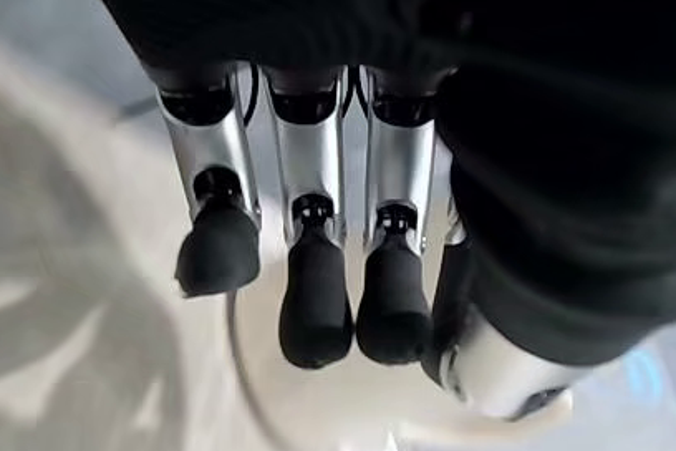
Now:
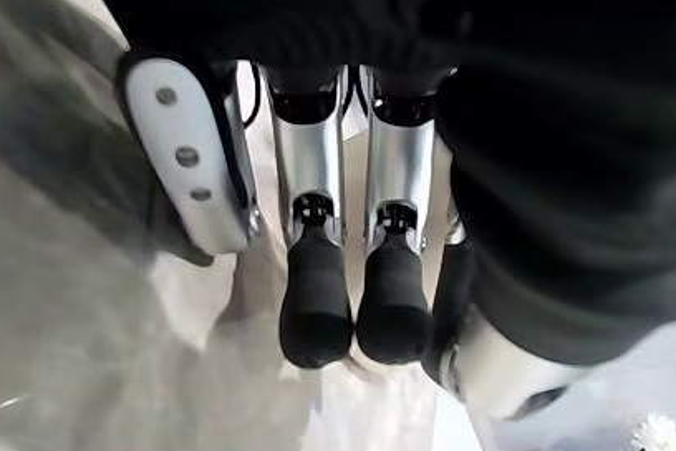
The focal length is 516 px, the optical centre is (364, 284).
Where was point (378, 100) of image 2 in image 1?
on the gripper
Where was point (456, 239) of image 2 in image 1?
on the gripper
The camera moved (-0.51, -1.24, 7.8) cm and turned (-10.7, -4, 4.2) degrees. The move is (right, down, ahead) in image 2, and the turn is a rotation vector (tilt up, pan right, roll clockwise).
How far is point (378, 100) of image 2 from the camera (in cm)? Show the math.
Same point in image 1: it moves with the camera, so can't triangulate
Depth by eye: about 12.6 cm
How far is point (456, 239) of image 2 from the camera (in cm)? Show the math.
Same point in image 1: it moves with the camera, so can't triangulate
Depth by eye: about 12.8 cm
